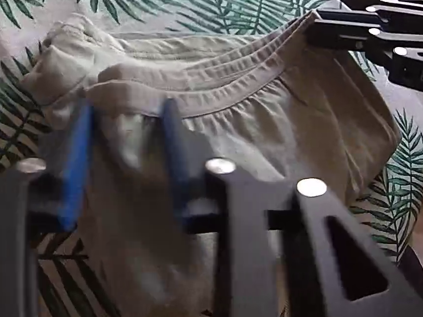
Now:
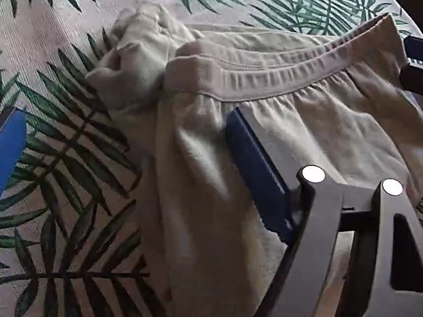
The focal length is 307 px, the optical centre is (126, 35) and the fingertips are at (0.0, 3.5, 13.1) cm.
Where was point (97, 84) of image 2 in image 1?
[28, 87]
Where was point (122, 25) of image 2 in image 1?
[51, 36]
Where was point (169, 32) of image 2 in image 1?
[95, 40]
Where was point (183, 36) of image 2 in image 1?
[109, 44]
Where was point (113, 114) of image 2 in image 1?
[44, 111]
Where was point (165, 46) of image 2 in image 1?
[90, 51]
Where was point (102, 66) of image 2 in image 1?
[33, 71]
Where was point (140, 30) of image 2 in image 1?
[65, 38]
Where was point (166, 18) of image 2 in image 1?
[91, 28]
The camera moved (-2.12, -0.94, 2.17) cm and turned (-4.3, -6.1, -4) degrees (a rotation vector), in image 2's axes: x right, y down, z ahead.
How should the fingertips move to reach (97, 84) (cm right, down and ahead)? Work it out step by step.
Match in image 1: (28, 87)
Lens distortion: too large to triangulate
Estimated depth ≈ 13.7 cm
Right of the camera = (x − centre x) × depth ÷ focal length = (97 − 126) × 13.7 ÷ 307 = -1.3 cm
Down from the camera = (y − centre y) × depth ÷ focal length = (84 − 35) × 13.7 ÷ 307 = 2.2 cm
Offset = (right, down, depth) − fingertips = (-1.3, 2.2, 13.7) − (0.0, 3.5, 13.1) = (-1.3, -1.3, 0.6) cm
If I closed now, would that point be between the fingertips? maybe
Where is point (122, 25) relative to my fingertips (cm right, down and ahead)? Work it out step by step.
Match in image 1: (51, 36)
Lens distortion: small
Corrected for the turn = (51, 36) rotated by (4.3, 6.1, 4) degrees = (86, 9)
Disparity in x = 86 − 122 = -36 px
Pixels from centre = 86 − 126 = -40 px
Depth = (focal length × move right − pixels from centre × move ahead) ÷ disparity = (307 × (-2.12) − (-40) × 2.17) ÷ (-36) = (-650.84 − (-86.8)) ÷ (-36) = -564.04 ÷ (-36) = 15.7 cm
Right of the camera = (x − centre x) × depth ÷ focal length = (122 − 126) × 15.7 ÷ 307 = -0.2 cm
Down from the camera = (y − centre y) × depth ÷ focal length = (25 − 35) × 15.7 ÷ 307 = -0.5 cm
Offset = (right, down, depth) − fingertips = (-0.2, -0.5, 15.7) − (0.0, 3.5, 13.1) = (-0.2, -4.0, 2.6) cm
If I closed now, would that point be between the fingertips? no
